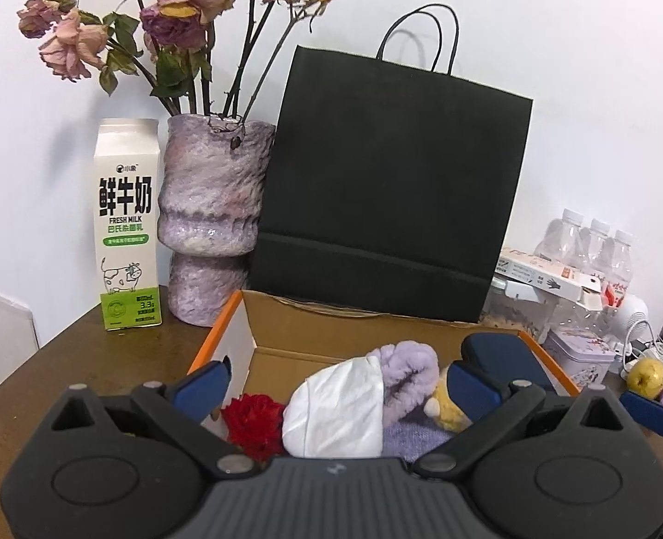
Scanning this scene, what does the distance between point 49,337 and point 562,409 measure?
85.4 cm

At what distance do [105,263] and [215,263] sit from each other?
5.01 inches

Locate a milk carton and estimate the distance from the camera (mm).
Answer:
(127, 220), 311 mm

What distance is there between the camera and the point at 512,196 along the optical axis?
1.027 feet

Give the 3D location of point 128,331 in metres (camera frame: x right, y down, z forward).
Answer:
(-0.235, 0.070, 0.345)

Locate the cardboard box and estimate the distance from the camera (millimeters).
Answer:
[294, 331], 356 millimeters

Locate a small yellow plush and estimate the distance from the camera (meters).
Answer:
(446, 414), 0.236 meters

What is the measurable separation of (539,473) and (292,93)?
34.5 centimetres

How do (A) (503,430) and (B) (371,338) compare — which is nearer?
(A) (503,430)

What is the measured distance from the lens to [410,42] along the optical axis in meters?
0.375

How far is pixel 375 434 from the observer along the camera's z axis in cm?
18.2

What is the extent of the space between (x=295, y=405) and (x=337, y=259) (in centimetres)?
16.2

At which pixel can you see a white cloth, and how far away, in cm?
(340,414), 21.3 cm

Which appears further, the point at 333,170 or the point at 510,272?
the point at 510,272

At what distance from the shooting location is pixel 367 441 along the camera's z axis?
0.587 feet

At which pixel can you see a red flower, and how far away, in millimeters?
[252, 421], 227 millimeters

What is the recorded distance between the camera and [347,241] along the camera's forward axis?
34.8 centimetres

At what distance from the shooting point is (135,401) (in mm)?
80

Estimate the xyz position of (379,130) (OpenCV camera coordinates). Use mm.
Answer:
(46, -136, 315)

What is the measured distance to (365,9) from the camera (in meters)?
0.362

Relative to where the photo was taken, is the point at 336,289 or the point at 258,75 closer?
the point at 336,289

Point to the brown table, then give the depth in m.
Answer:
(63, 364), 0.262 m

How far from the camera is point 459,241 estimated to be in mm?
337
